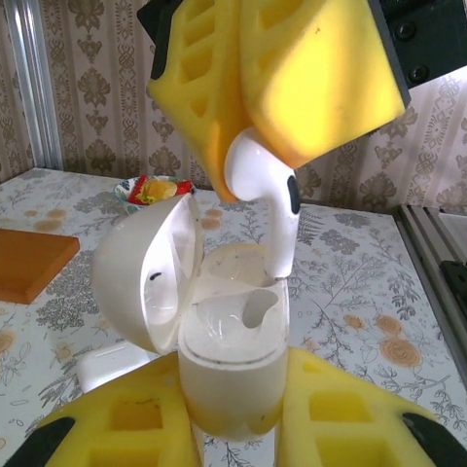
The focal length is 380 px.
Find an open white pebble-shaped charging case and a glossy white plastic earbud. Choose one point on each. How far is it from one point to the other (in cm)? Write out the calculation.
Open white pebble-shaped charging case: at (228, 376), depth ≈ 6.1 cm
Glossy white plastic earbud: at (279, 214), depth ≈ 7.5 cm
Difference in the image plane ≈ 2.9 cm
Depth difference = 7.5 - 6.1 = 1.4 cm
Straight-line distance = √(difference in the image plane² + depth difference²) = √(2.9² + 1.4²) = 3.2 cm
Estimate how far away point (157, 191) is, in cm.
56.1
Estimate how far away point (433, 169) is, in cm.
68.3
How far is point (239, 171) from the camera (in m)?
0.074
